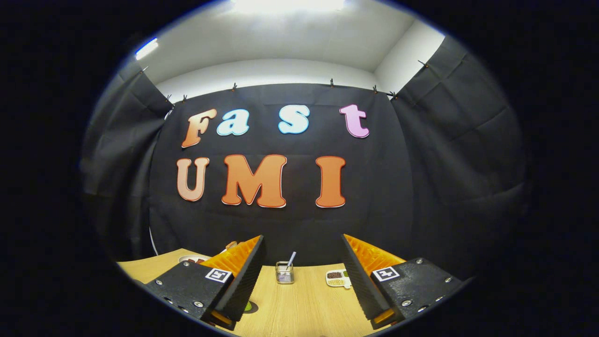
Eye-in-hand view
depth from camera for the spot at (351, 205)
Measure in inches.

28.9 in.

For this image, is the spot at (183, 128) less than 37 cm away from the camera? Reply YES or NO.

NO.

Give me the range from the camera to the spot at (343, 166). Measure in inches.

30.9 in.

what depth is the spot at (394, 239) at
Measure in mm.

688 mm.

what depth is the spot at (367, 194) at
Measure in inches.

29.5 in.

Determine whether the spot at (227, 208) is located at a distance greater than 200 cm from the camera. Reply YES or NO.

NO.

